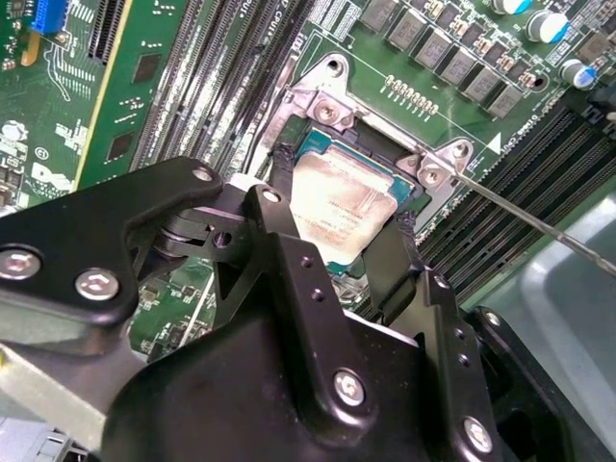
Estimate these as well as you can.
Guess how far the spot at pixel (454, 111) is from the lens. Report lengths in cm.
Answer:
13.4 cm
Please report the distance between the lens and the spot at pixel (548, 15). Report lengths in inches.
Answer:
4.4 in
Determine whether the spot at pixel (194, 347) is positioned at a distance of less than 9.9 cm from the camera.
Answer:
Yes
